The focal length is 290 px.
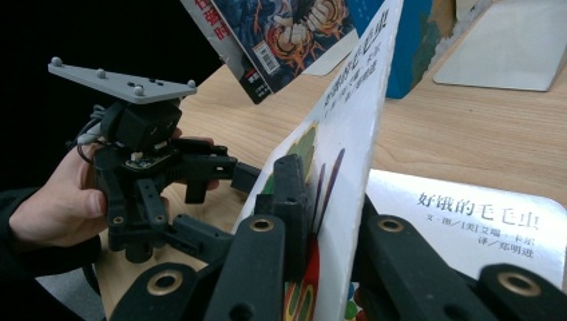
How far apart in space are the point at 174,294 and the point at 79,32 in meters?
0.833

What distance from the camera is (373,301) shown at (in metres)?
0.068

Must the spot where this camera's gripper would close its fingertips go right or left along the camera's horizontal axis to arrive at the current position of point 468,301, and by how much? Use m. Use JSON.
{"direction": "right", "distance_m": 0.023}

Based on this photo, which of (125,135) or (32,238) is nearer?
(125,135)

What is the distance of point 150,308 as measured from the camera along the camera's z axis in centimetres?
5.0

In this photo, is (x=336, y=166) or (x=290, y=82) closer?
(x=336, y=166)

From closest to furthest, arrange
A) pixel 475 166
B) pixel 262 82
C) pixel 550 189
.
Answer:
1. pixel 550 189
2. pixel 475 166
3. pixel 262 82

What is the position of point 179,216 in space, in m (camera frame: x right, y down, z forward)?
(-0.065, 0.035, 0.182)

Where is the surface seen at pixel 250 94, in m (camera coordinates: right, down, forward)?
(-0.044, -0.089, 0.394)

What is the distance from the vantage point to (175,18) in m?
0.770

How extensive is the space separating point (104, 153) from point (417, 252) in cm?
21.1

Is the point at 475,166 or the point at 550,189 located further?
the point at 475,166

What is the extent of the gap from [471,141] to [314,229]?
0.567 feet

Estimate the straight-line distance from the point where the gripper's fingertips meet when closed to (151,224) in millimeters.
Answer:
113

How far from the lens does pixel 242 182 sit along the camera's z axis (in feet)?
0.840

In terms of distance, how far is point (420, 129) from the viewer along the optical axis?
23.5cm

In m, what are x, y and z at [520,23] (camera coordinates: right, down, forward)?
(0.215, -0.124, 0.261)

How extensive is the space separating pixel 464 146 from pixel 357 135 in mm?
163

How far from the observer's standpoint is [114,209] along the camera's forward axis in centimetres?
18.1

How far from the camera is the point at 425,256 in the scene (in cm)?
6.1

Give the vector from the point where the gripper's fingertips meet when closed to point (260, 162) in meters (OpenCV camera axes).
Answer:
(-0.033, -0.004, 0.194)

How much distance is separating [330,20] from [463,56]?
0.194m

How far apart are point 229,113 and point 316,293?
0.374m

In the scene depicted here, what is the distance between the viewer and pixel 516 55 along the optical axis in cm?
23.7

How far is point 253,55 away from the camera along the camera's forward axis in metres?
0.371

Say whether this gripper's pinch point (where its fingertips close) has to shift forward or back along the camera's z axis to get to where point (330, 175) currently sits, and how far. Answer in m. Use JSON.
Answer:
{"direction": "back", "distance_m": 0.019}

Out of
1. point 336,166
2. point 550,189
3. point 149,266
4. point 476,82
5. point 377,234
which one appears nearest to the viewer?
point 377,234
